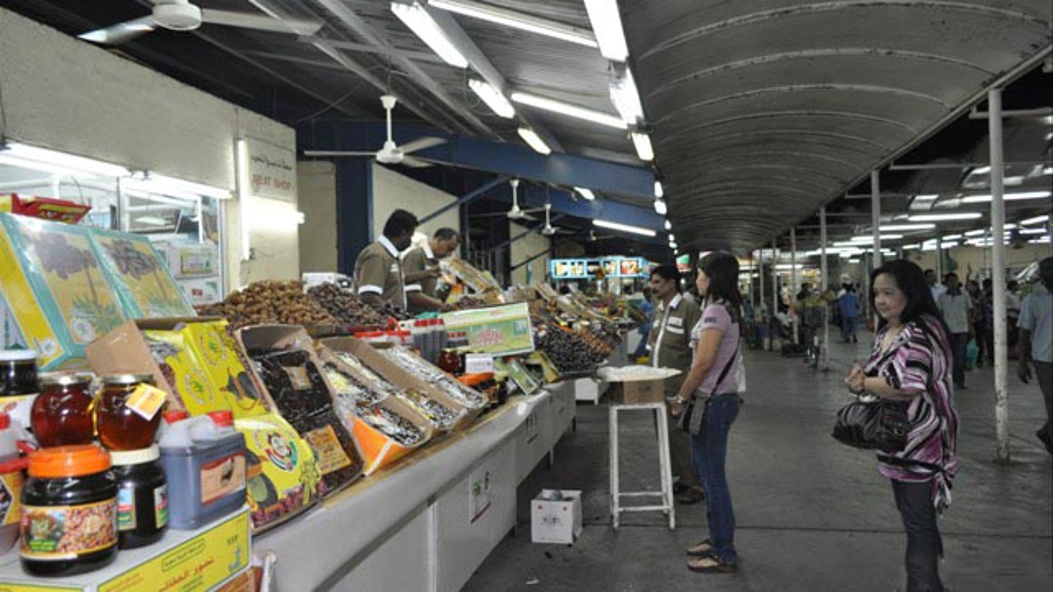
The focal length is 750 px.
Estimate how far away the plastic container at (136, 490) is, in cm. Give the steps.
Opposite edges: (136, 449), (145, 546)
Actual size: about 16.6 cm
Size in the image = sqrt((145 - 136)^2 + (546 - 449)^2) = 97 px
Depth = focal length * actual size / size in the image = 750 * 16.6 / 97 = 128.4 cm
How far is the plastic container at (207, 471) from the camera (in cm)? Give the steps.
Opposite edges: (200, 415), (200, 527)
Actual size: about 20.8 cm
Size in the image = 527 - 415 = 112 px
Depth = focal length * actual size / size in the image = 750 * 20.8 / 112 = 139.3 cm
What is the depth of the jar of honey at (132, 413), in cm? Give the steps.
Opposite edges: (130, 374), (130, 450)
Actual size: about 13.2 cm
Size in the image = 450 - 374 = 76 px
Depth = focal length * actual size / size in the image = 750 * 13.2 / 76 = 130.3 cm
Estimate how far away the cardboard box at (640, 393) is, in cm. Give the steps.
Opposite edges: (608, 392), (664, 388)
Actual size: about 35.5 cm
Size in the image = sqrt((664 - 608)^2 + (392 - 388)^2) = 56 px
Depth = focal length * actual size / size in the image = 750 * 35.5 / 56 = 475.4 cm
